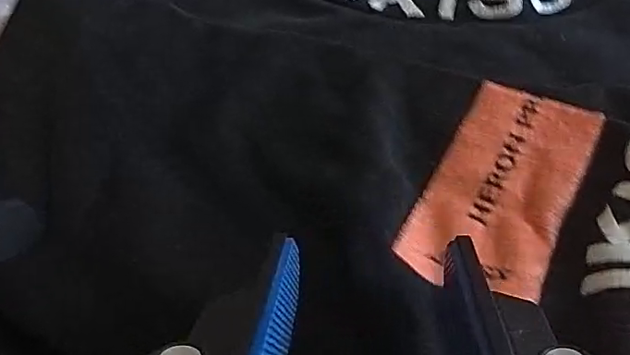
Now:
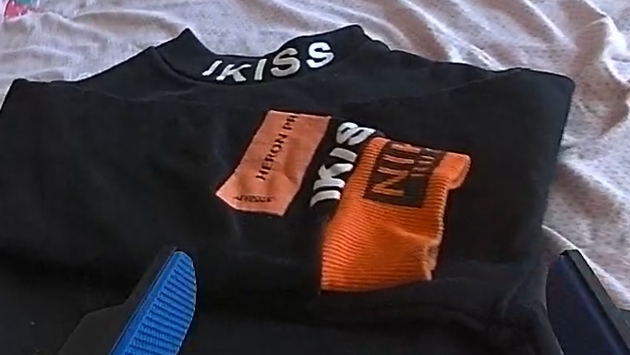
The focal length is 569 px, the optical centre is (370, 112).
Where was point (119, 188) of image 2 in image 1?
[193, 205]
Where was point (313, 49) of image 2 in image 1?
out of view
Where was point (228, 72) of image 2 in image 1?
out of view
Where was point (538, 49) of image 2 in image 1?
out of view
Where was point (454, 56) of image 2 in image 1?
out of view
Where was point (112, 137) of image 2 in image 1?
[182, 92]
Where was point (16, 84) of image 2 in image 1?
out of view
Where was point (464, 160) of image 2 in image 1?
out of view
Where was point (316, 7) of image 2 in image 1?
out of view
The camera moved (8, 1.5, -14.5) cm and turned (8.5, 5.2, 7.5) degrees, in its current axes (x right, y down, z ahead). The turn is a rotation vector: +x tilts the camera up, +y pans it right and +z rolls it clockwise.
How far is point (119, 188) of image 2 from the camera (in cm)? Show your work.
Same point in image 1: (193, 205)
Lens distortion: too large to triangulate
Estimated depth ~ 29.1 cm
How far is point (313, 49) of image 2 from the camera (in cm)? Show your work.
Same point in image 1: out of view, so can't triangulate
Estimated depth ~ 37.1 cm
